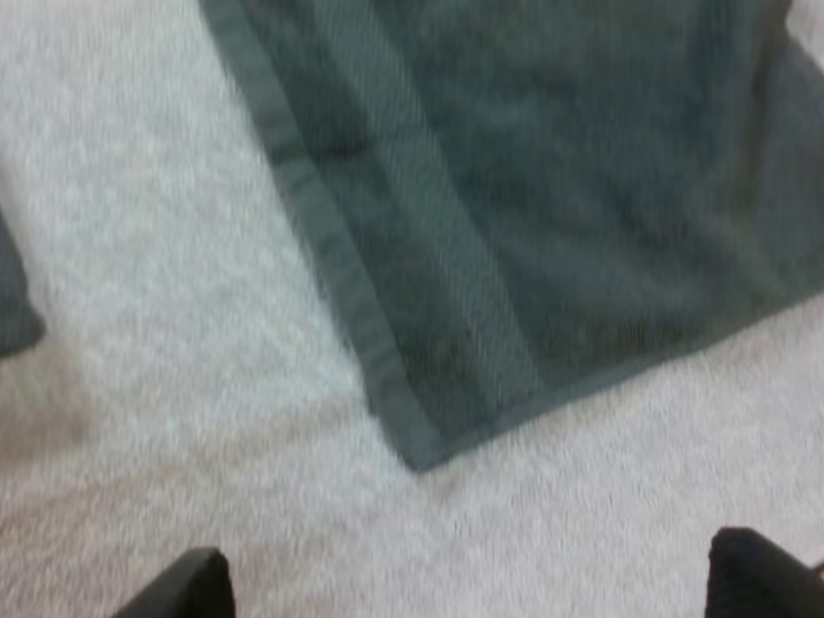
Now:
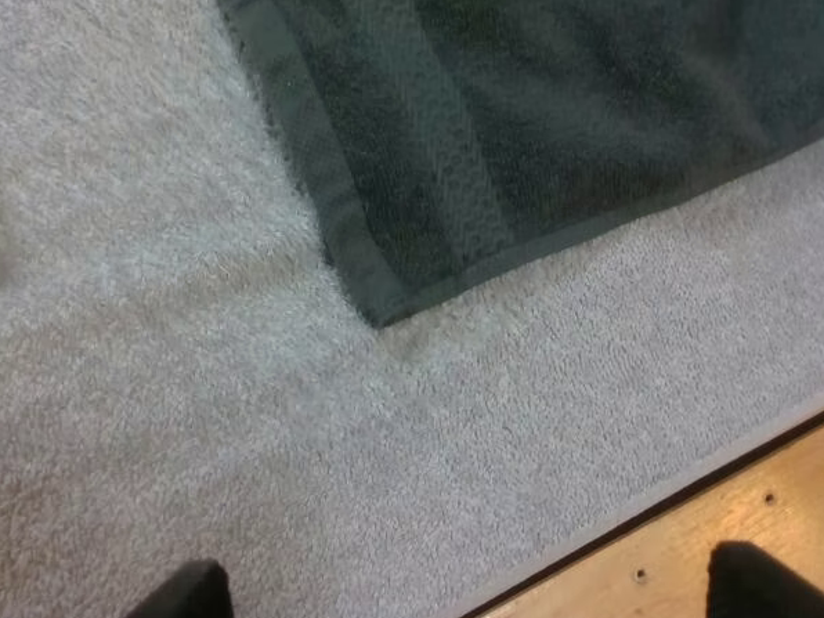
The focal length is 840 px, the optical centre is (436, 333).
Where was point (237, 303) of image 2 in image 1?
[288, 453]
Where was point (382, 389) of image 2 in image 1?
[421, 531]
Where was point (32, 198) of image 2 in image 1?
[107, 362]
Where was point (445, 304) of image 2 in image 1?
[481, 450]
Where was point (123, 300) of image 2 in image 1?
[186, 454]
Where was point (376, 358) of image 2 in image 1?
[416, 502]
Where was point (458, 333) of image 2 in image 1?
[493, 477]
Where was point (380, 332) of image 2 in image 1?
[420, 477]
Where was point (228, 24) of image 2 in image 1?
[284, 200]
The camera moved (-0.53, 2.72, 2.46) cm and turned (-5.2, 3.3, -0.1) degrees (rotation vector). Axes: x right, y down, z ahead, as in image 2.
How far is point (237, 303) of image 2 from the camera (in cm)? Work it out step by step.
In image 1: (288, 453)
Lens distortion: small
With the camera's turn undone = (288, 453) rotated by (5.2, -3.3, 0.1) degrees = (239, 377)
Shift in y = 377 - 303 = 74 px
Pixels from centre = 377 - 333 = 44 px
Depth = (focal length × move down - pixels from centre × move ahead) / shift = (840 × 2.72 - 44 × 2.46) / 74 = (2284.8 - 108.24) / 74 = 2176.56 / 74 = 29.4 cm
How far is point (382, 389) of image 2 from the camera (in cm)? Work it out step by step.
In image 1: (421, 531)
Lens distortion: small
With the camera's turn undone = (421, 531) rotated by (5.2, -3.3, 0.1) degrees = (373, 452)
Shift in y = 452 - 389 = 63 px
Pixels from centre = 452 - 333 = 119 px
Depth = (focal length × move down - pixels from centre × move ahead) / shift = (840 × 2.72 - 119 × 2.46) / 63 = (2284.8 - 292.74) / 63 = 1992.06 / 63 = 31.6 cm
